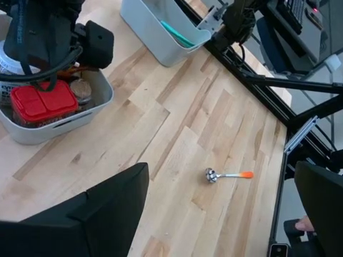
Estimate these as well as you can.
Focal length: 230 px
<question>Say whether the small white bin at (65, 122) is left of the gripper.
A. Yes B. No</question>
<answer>A. Yes</answer>
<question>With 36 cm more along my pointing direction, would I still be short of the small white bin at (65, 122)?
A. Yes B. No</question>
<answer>B. No</answer>
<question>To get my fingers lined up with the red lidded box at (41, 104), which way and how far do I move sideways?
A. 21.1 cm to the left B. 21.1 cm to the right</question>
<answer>A. 21.1 cm to the left</answer>
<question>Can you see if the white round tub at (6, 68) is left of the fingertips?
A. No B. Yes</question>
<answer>B. Yes</answer>
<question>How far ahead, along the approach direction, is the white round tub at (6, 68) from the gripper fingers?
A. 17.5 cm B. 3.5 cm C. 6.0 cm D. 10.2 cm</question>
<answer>A. 17.5 cm</answer>
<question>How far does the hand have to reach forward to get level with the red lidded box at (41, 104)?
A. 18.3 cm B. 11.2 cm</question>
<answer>A. 18.3 cm</answer>
